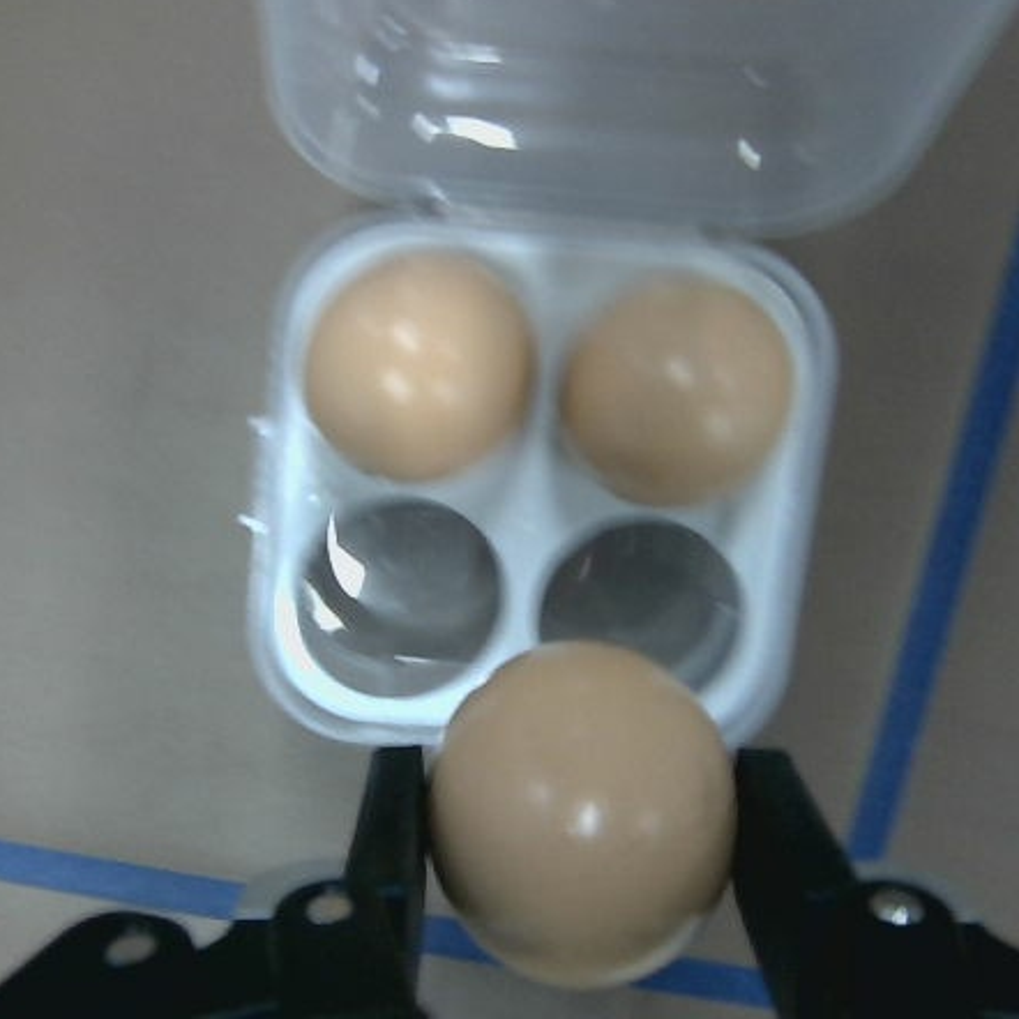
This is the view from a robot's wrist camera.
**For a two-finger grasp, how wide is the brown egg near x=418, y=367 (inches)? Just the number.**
1.6

